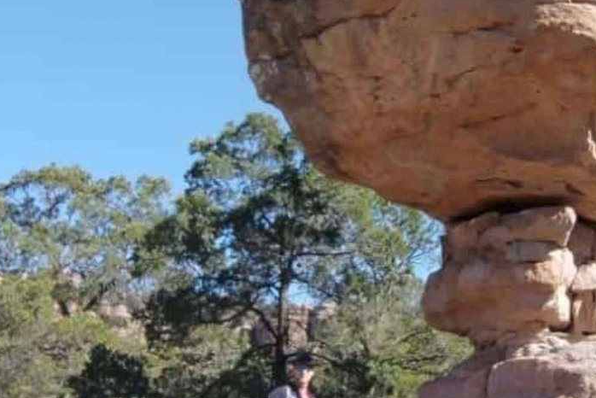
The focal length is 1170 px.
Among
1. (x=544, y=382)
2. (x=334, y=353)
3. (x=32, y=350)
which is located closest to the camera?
(x=544, y=382)

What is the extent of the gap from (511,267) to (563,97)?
136cm

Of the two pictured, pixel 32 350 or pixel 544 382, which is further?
pixel 32 350

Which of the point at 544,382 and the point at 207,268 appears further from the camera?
the point at 207,268

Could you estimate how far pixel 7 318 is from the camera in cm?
2222

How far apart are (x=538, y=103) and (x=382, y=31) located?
1.25 m

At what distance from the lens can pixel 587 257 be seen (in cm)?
909

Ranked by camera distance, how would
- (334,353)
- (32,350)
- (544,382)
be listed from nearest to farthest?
(544,382) < (334,353) < (32,350)

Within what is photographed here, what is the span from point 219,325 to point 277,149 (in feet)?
9.85

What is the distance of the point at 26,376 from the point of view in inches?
831

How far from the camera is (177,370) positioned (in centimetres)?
1809

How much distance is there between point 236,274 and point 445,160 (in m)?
9.11

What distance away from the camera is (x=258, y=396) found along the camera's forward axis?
16.6 meters

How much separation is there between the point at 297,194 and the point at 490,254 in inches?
340

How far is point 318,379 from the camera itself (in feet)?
55.6

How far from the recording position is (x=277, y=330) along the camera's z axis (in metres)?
17.6

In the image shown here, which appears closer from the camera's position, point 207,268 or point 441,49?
point 441,49

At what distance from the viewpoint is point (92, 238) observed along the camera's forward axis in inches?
1083

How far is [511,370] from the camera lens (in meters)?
8.47

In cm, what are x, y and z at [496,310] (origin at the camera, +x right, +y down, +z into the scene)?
(151, 85, 889)

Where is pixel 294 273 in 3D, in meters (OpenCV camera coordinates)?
(-0.05, 1.12, 17.64)

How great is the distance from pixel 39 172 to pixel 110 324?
5.41 meters

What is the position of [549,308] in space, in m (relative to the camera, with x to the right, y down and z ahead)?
(1.87, 0.82, 8.65)
